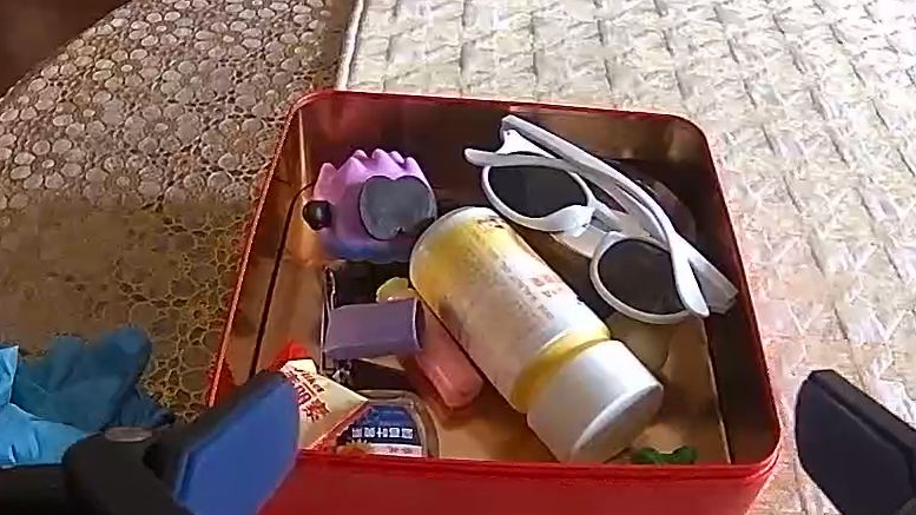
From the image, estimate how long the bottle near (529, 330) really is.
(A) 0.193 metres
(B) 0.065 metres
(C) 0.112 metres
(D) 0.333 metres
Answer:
(C)
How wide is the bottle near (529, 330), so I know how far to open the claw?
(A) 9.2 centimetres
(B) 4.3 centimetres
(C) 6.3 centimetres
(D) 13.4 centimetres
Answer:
(B)
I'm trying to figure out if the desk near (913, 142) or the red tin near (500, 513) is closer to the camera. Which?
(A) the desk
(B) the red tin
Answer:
(B)
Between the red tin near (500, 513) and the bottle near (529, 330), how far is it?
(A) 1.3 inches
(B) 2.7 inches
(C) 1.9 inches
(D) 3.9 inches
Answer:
(B)
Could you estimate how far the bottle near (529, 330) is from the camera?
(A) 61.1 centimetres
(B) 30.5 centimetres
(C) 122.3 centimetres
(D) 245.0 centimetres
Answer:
(B)
